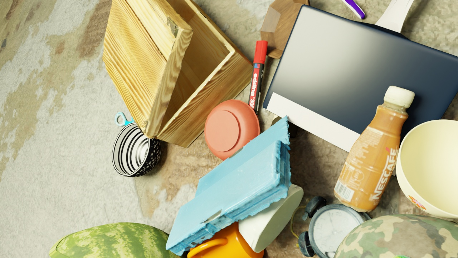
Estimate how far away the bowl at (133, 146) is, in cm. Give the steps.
Edges: (134, 122), (134, 177)
Actual size: about 12.2 cm
Apparent size = 177 - 122 = 55 px
Focal length: about 330 px
Distance from the camera = focal length * actual size / apparent size = 330 * 12.2 / 55 = 73.2 cm
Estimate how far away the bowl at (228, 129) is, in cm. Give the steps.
Edges: (207, 145), (253, 109)
Actual size: about 11.0 cm
Apparent size = sqrt((253 - 207)^2 + (145 - 109)^2) = 58 px
Distance from the camera = focal length * actual size / apparent size = 330 * 11.0 / 58 = 62.6 cm
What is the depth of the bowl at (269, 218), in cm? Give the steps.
Edges: (241, 235), (303, 192)
Actual size: about 11.5 cm
Apparent size = sqrt((303 - 241)^2 + (235 - 192)^2) = 75 px
Distance from the camera = focal length * actual size / apparent size = 330 * 11.5 / 75 = 50.6 cm
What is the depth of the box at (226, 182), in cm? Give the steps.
Edges: (166, 244), (289, 156)
Actual size: about 23.7 cm
Apparent size = sqrt((289 - 166)^2 + (244 - 156)^2) = 151 px
Distance from the camera = focal length * actual size / apparent size = 330 * 23.7 / 151 = 51.8 cm
